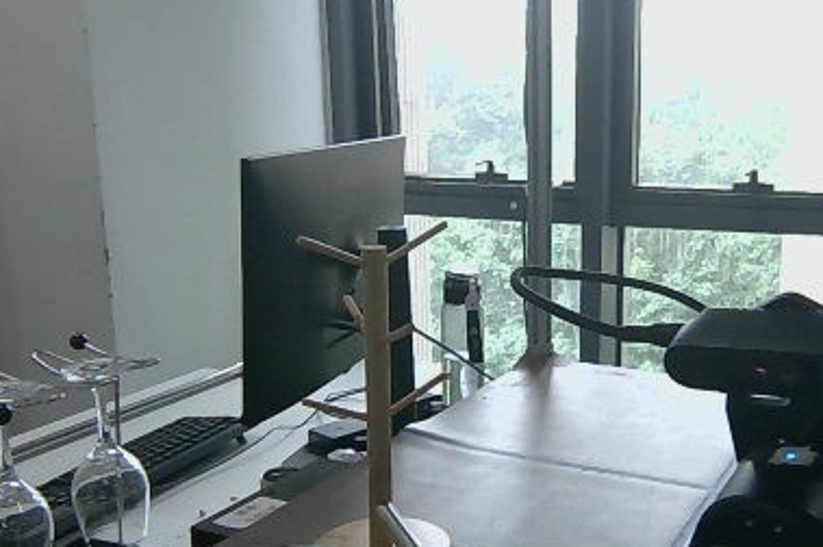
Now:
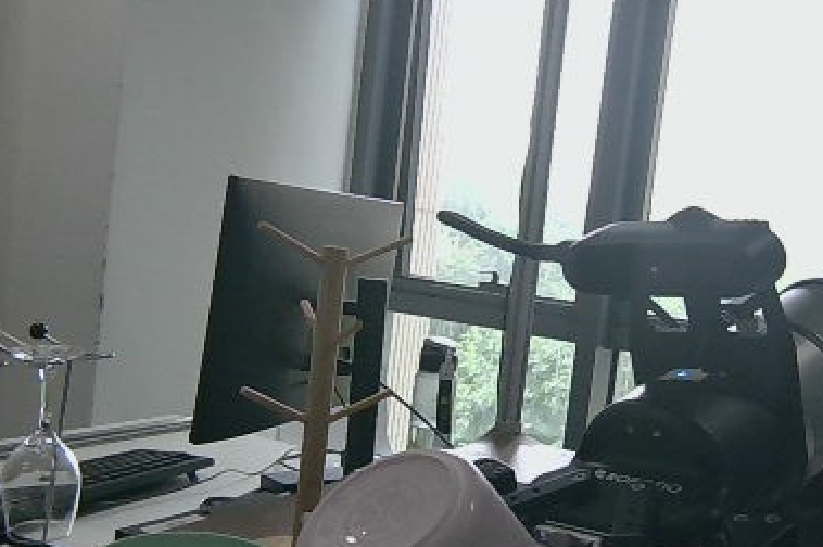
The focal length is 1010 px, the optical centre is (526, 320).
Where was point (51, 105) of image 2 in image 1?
[17, 59]
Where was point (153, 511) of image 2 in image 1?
[216, 485]
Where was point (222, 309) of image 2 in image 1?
[250, 292]
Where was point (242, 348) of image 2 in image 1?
[275, 323]
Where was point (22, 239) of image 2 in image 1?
[16, 200]
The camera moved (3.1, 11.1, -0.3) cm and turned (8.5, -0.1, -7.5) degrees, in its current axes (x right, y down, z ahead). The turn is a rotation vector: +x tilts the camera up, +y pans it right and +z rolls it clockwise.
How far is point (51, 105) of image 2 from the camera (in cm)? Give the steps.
Match in image 1: (17, 59)
Lens distortion: small
Corrected for the turn = (17, 59) rotated by (-8.5, 0.1, 7.5) degrees = (63, 152)
Disparity in y = 152 − 105 = 47 px
Pixels from centre = 152 − 320 = -168 px
Depth = (focal length × move down − pixels from centre × move ahead) ÷ disparity = (1010 × 11.1 − (-168) × (-0.3)) ÷ 47 = (11211 − 50.4) ÷ 47 = 11160.6 ÷ 47 = 237.5 cm
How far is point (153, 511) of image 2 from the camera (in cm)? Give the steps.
Match in image 1: (216, 485)
Lens distortion: small
Corrected for the turn = (216, 485) rotated by (-8.5, 0.1, 7.5) degrees = (178, 599)
Disparity in y = 599 − 511 = 88 px
Pixels from centre = 599 − 320 = 279 px
Depth = (focal length × move down − pixels from centre × move ahead) ÷ disparity = (1010 × 11.1 − 279 × (-0.3)) ÷ 88 = (11211 − (-83.7)) ÷ 88 = 11294.7 ÷ 88 = 128.3 cm
